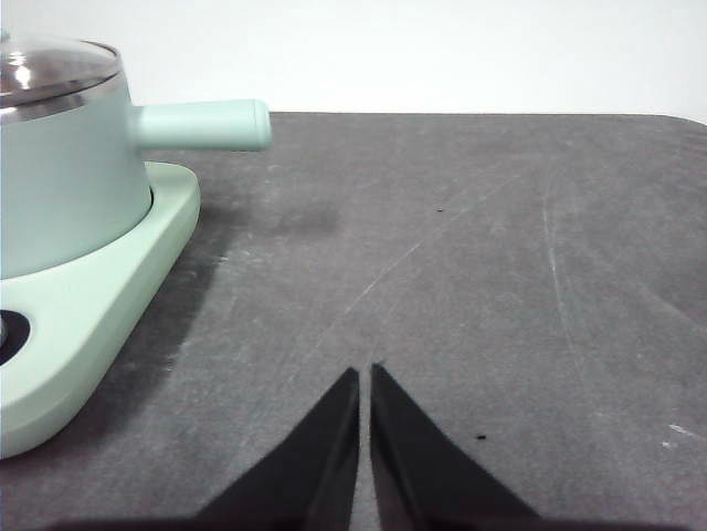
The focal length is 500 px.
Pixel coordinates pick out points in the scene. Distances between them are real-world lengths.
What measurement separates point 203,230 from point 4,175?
18.3 centimetres

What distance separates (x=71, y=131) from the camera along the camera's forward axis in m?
0.256

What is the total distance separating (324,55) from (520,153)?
0.287 metres

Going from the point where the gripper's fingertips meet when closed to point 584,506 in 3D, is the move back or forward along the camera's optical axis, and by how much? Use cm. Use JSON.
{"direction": "forward", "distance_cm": 9.8}

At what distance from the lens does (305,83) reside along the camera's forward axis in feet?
2.225

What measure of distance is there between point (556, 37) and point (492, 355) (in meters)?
0.516

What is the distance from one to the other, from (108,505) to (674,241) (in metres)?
0.436

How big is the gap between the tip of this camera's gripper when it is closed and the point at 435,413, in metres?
0.154

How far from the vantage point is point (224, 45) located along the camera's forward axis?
652 mm

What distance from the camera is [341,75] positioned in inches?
26.47

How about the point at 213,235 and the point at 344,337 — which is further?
the point at 213,235

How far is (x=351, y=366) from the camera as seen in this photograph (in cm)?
29.1

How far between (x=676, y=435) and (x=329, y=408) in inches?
9.25

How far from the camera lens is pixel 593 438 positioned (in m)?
0.252

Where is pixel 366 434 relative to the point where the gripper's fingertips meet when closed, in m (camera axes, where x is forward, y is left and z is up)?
(0.129, -0.001, -0.056)

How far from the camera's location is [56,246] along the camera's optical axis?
0.272m

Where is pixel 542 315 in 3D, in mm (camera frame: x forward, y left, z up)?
(331, -120, -34)

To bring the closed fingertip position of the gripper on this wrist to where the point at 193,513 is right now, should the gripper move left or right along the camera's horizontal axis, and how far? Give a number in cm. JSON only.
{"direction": "left", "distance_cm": 7.4}

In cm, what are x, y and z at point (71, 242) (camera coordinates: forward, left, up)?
(27.6, 16.1, 1.2)

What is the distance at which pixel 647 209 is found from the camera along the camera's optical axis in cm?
46.1

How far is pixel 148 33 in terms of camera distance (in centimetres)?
64.6

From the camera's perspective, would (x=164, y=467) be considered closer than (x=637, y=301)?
Yes

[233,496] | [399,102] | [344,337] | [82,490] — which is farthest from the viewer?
[399,102]

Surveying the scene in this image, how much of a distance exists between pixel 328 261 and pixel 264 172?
18.8cm

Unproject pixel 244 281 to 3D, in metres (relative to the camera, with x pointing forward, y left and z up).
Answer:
(0.361, 0.085, -0.013)

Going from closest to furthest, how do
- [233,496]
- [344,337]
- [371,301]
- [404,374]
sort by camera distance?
[233,496]
[404,374]
[344,337]
[371,301]

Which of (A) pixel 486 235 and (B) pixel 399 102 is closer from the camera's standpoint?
(A) pixel 486 235
